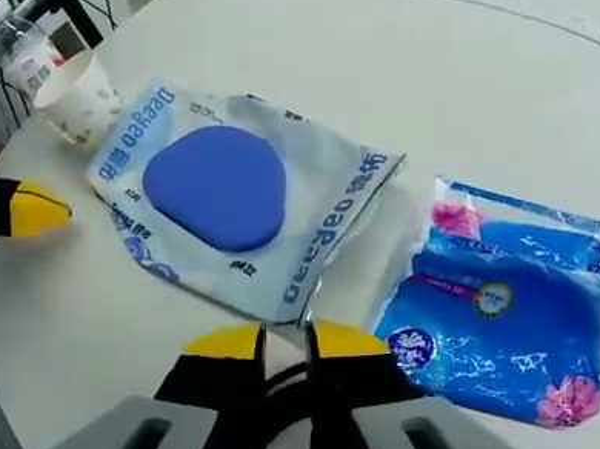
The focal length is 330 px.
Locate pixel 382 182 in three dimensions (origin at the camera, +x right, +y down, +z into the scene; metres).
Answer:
(0.041, -0.020, 0.158)

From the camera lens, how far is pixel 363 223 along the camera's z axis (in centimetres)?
15.2

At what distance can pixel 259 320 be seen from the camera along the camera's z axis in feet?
0.528

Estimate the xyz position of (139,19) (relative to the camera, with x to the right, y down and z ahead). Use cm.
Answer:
(-26.8, -33.9, 41.8)

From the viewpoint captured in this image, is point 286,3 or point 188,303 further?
point 286,3

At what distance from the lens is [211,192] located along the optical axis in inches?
7.50

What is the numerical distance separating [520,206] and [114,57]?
492mm

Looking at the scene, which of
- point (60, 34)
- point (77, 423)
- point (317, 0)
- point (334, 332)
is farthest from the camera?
point (60, 34)

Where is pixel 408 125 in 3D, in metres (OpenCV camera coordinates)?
(0.071, -0.062, 0.197)

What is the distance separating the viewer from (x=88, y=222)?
220 mm

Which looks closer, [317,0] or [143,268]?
[143,268]

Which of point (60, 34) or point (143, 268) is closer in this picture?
point (143, 268)

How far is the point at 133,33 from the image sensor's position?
390mm

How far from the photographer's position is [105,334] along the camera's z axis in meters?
0.172

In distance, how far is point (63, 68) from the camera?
20.6 centimetres

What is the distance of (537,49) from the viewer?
203 millimetres

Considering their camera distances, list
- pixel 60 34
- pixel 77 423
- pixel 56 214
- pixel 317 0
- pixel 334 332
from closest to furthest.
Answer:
pixel 334 332 < pixel 77 423 < pixel 56 214 < pixel 317 0 < pixel 60 34

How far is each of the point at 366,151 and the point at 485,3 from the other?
259 millimetres

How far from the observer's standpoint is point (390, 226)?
0.557 feet

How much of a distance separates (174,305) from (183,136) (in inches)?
4.75

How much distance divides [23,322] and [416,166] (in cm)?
31.6

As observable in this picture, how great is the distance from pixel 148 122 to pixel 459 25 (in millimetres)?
291

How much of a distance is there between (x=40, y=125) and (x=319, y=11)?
396mm
